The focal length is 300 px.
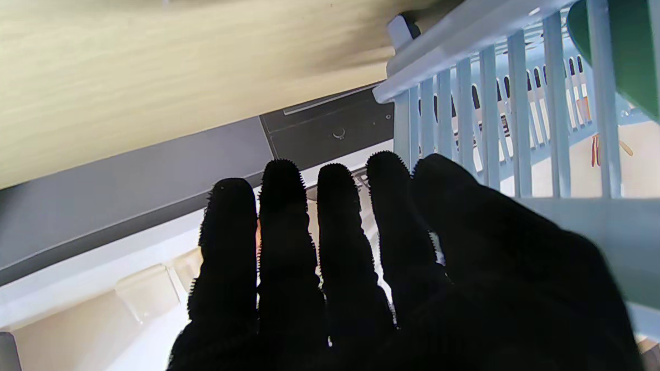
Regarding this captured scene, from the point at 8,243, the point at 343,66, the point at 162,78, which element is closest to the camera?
the point at 162,78

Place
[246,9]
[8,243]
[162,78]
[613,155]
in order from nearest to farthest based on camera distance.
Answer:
1. [613,155]
2. [246,9]
3. [162,78]
4. [8,243]

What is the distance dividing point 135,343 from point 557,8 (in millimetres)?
583

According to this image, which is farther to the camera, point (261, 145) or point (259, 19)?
point (261, 145)

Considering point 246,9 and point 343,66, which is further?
point 343,66

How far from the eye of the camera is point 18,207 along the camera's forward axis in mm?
431

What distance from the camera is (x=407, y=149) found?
0.256m

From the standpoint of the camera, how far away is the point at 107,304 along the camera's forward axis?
0.452 m

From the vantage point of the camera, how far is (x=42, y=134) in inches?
10.78

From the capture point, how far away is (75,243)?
1.468 ft

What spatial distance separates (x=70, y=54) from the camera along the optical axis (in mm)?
173

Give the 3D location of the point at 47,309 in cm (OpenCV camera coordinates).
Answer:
(-39.7, 17.5, 44.1)

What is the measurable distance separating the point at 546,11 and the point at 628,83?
1.91 inches

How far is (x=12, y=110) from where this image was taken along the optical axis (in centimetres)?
21.2

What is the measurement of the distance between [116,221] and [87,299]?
0.117 m

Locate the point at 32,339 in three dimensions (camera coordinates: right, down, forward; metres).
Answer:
(-0.412, 0.213, 0.434)

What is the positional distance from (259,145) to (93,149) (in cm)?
21.5

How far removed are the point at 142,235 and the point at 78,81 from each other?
0.316m

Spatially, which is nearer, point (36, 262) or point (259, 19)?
point (259, 19)

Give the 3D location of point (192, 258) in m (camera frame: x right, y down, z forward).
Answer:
(-0.217, 0.116, 0.491)

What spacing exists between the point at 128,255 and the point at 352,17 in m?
0.449

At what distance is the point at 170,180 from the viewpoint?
475mm

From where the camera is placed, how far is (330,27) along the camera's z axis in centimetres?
24.2
